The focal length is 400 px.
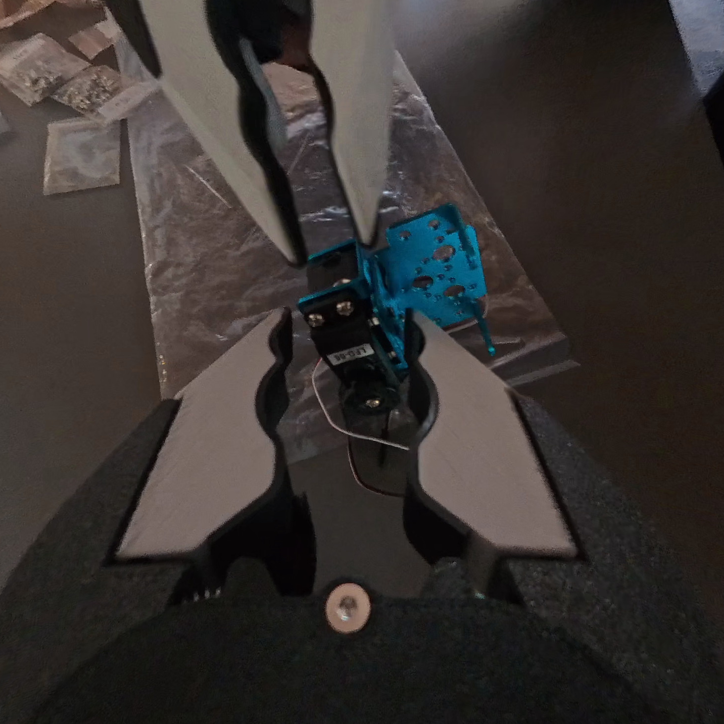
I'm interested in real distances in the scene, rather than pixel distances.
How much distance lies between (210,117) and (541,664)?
0.14 meters

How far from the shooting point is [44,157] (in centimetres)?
21.9

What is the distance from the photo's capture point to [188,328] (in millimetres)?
183

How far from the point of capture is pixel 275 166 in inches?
4.61

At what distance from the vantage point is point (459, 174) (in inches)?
8.61

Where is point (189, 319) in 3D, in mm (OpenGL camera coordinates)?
(-82, 21, -185)

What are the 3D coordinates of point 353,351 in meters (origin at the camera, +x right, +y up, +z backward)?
(-0.003, 0.004, -0.129)

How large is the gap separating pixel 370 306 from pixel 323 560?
9.7 centimetres

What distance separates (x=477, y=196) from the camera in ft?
0.70

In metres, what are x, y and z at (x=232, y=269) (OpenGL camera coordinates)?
(-0.065, 0.047, -0.195)

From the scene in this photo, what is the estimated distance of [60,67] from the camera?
238 millimetres

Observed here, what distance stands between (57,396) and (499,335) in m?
0.20

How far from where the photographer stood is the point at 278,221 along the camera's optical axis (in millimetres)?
117

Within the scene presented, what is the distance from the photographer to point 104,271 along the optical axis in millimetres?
193

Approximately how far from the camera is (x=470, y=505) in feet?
0.23
